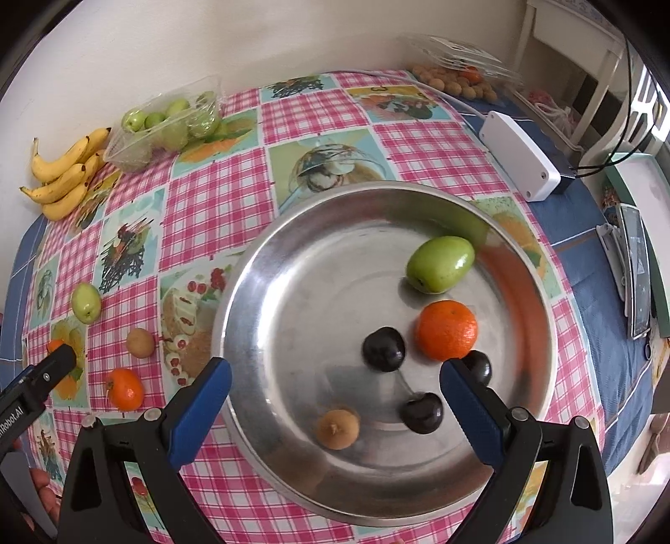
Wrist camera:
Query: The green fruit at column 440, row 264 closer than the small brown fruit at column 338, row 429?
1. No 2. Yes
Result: 1.
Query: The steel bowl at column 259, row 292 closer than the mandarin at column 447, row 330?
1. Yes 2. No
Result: 2.
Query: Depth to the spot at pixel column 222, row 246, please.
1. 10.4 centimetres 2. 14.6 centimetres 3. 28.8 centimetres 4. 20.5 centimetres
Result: 4.
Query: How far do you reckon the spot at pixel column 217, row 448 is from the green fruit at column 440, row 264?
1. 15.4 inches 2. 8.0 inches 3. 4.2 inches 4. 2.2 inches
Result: 2.
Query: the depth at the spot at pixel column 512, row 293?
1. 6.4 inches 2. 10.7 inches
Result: 1.
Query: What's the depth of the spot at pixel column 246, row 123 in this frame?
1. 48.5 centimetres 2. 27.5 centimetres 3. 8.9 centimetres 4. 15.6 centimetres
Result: 2.
